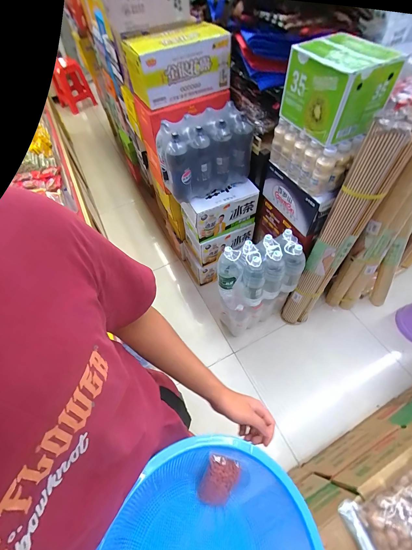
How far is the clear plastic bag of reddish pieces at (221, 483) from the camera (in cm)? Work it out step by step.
Edge pixels: (227, 457), (208, 505)
True span ≈ 9.3 cm
Span in pixels = √((227 - 208)² + (505 - 457)²) = 52 px
Focal length ≈ 250 px
Depth = focal length × true span / span in pixels = 250 × 9.3 / 52 = 44.7 cm
